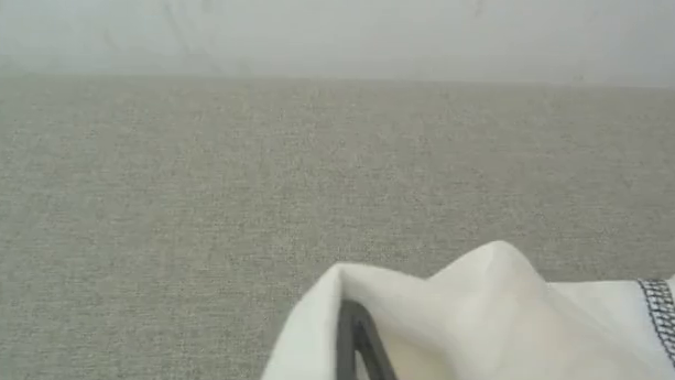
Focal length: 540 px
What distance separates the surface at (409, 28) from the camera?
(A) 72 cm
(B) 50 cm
(B) 50 cm
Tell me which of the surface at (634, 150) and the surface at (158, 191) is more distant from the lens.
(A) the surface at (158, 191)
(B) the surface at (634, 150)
(B) the surface at (634, 150)
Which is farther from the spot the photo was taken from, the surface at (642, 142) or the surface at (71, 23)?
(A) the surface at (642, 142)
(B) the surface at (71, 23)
(B) the surface at (71, 23)
